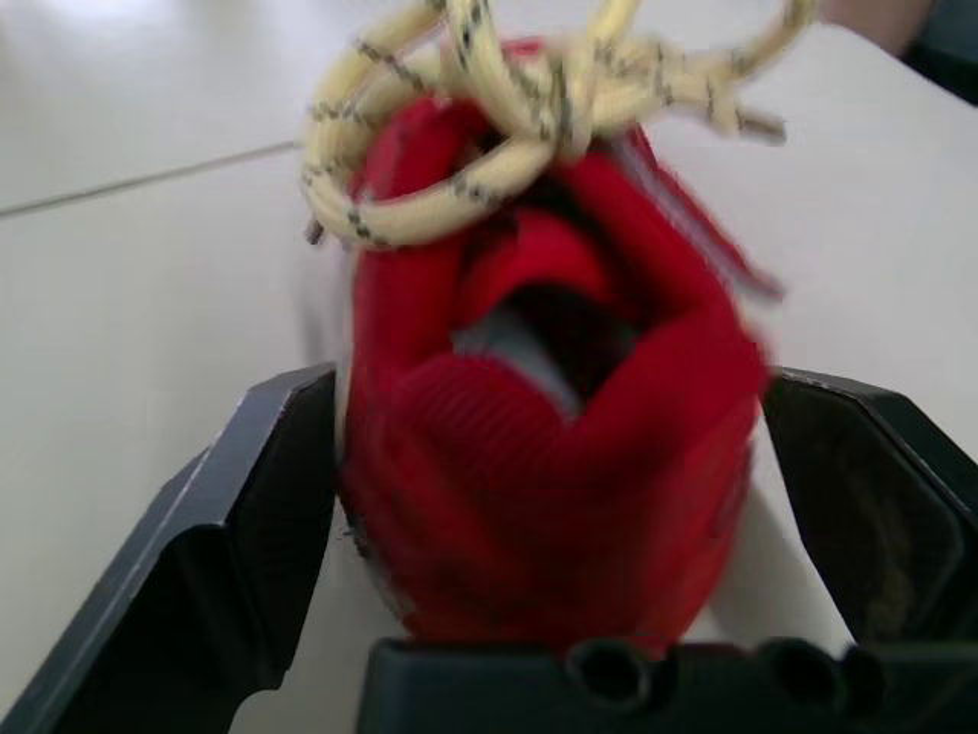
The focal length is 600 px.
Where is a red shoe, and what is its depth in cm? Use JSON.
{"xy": [524, 465], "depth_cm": 6.4}
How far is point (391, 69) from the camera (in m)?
0.088
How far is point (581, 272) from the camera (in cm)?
7.8
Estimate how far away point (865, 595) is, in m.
0.071
